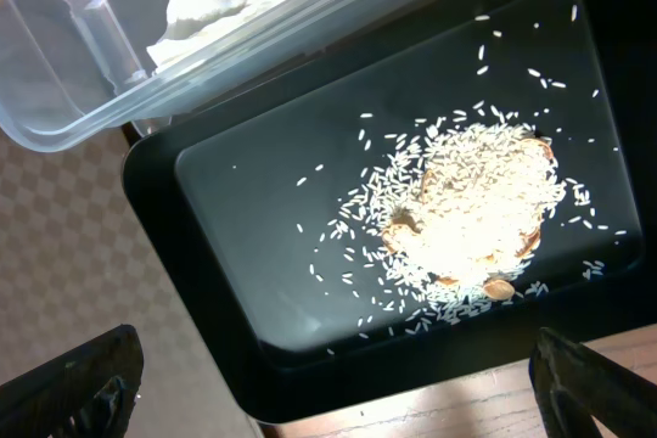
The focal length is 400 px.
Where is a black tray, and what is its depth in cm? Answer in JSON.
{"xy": [219, 201], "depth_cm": 25.2}
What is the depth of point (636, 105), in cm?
20.1
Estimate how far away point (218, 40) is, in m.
0.20
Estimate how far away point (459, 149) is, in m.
0.23
